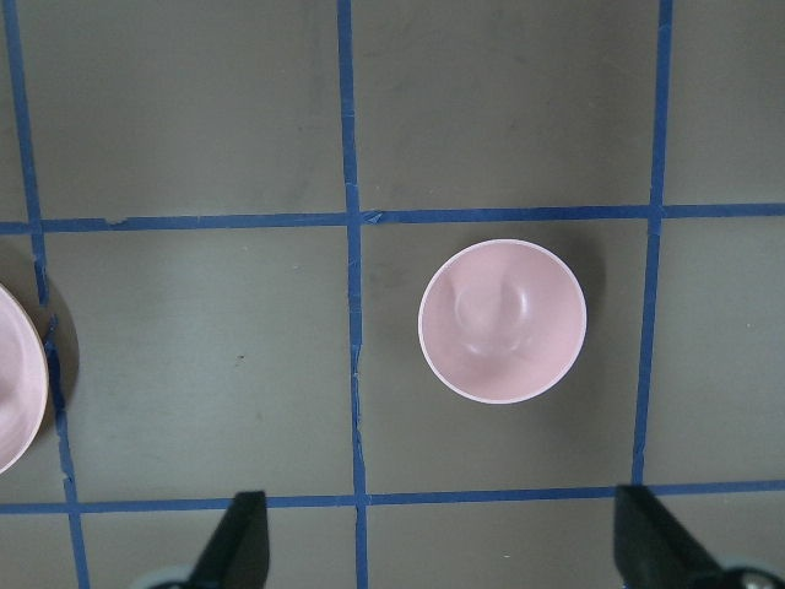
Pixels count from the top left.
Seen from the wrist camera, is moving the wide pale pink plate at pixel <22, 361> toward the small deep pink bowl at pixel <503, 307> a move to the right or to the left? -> Right.
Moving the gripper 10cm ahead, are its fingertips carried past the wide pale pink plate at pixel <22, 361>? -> No.
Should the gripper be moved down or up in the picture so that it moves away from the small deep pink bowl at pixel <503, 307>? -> Down.
